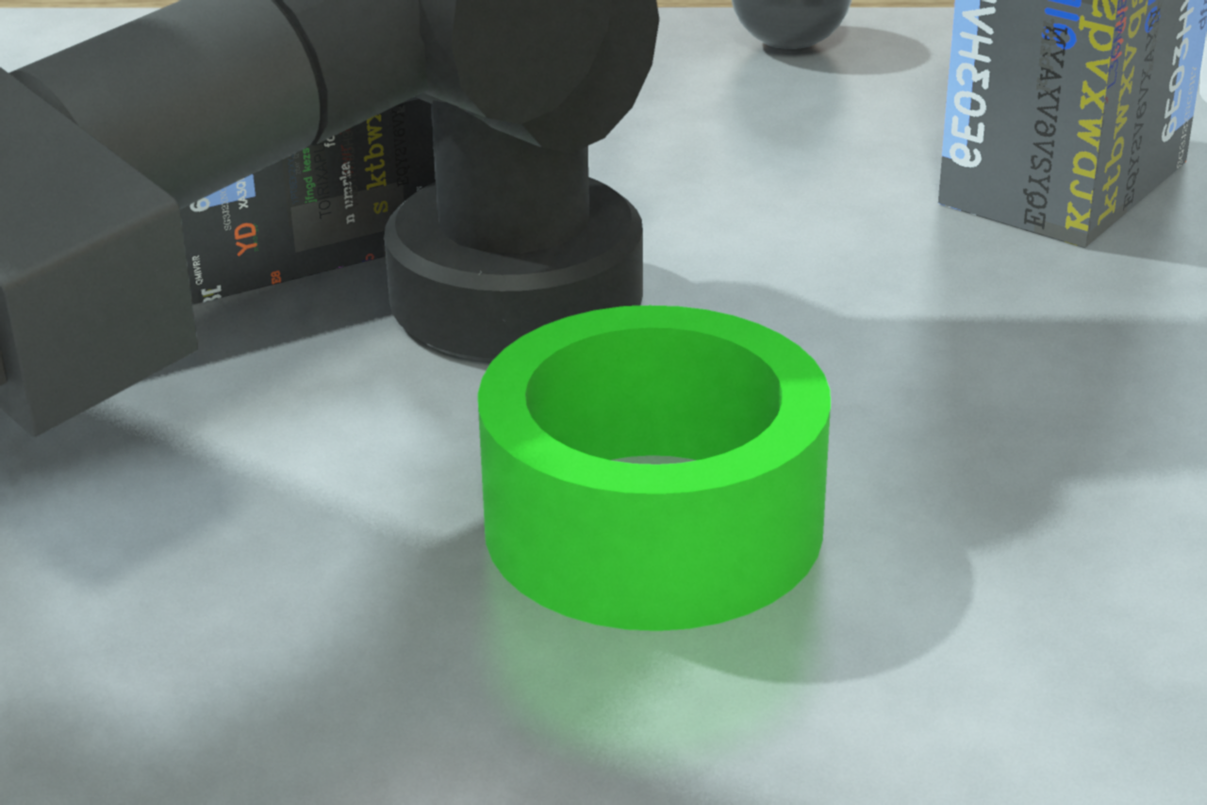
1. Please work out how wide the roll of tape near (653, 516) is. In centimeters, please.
10.0 cm
